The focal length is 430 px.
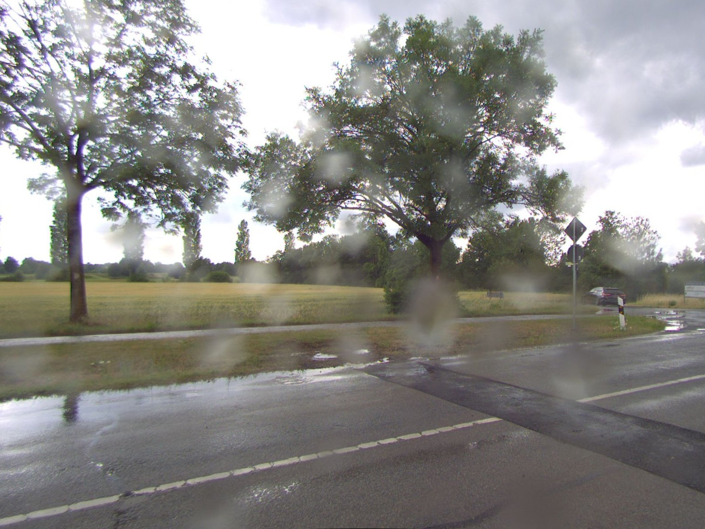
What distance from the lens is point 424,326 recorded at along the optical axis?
12.8 metres

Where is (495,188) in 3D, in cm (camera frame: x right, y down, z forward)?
(676, -347, 2036)

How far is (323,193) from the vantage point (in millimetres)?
18113

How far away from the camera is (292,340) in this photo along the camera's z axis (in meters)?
10.5

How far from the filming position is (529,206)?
2051cm

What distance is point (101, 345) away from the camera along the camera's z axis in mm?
9360

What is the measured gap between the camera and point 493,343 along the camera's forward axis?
949cm

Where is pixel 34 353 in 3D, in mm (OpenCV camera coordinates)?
(-6125, 1649, 8561)

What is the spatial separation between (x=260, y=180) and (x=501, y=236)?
46.8 ft

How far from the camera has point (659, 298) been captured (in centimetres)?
3339

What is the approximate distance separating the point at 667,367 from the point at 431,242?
13521 mm

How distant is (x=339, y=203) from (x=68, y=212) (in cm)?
1026

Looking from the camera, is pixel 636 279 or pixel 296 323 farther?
pixel 636 279

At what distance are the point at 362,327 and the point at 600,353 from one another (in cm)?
611

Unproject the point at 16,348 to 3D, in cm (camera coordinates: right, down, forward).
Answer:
(-666, 160, 882)

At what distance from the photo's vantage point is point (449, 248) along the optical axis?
76081 millimetres

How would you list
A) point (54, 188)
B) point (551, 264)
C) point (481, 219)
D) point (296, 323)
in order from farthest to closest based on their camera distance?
point (551, 264) → point (481, 219) → point (54, 188) → point (296, 323)

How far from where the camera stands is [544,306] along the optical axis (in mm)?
21663

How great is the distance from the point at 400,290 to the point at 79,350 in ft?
41.9

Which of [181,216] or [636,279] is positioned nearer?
[181,216]

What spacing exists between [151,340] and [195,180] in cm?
662

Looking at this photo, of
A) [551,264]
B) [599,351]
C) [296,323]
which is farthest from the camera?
[551,264]

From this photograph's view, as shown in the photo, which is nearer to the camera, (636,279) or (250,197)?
(250,197)
